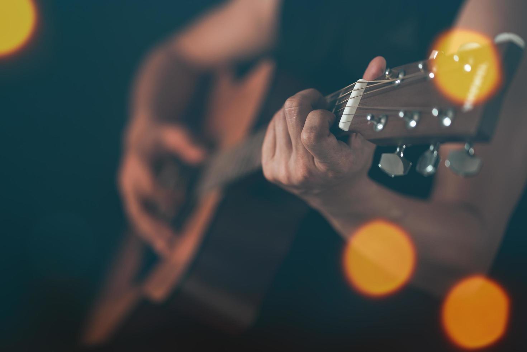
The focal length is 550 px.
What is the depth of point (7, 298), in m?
1.005
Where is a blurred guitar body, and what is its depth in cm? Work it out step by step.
Position in the image: (213, 222)
Edge pixels: (101, 342), (282, 74)
Apparent size = sqrt((282 - 101)^2 + (342 - 74)^2) = 323 px
Physical size: about 43.2 cm
Depth = focal length * physical size / apparent size = 550 * 43.2 / 323 = 73.6 cm
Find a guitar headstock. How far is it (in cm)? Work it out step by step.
Position in the image: (432, 104)
Edge pixels: (341, 131), (513, 74)
Apparent size = sqrt((513 - 341)^2 + (131 - 74)^2) = 181 px
Physical size: about 12.1 cm
Depth = focal length * physical size / apparent size = 550 * 12.1 / 181 = 36.8 cm
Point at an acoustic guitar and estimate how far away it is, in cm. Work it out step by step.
Position in the image: (257, 242)
Edge pixels: (83, 337), (516, 36)
Apparent size = sqrt((516 - 83)^2 + (337 - 36)^2) = 527 px
Physical size: about 69.1 cm
Depth = focal length * physical size / apparent size = 550 * 69.1 / 527 = 72.1 cm
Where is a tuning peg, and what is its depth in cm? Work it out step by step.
Position in the image: (464, 161)
Edge pixels: (447, 158), (481, 165)
Apparent size = sqrt((481 - 447)^2 + (165 - 158)^2) = 35 px
Physical size: about 2.2 cm
Depth = focal length * physical size / apparent size = 550 * 2.2 / 35 = 34.6 cm
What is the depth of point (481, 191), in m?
0.544
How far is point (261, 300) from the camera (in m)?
0.715
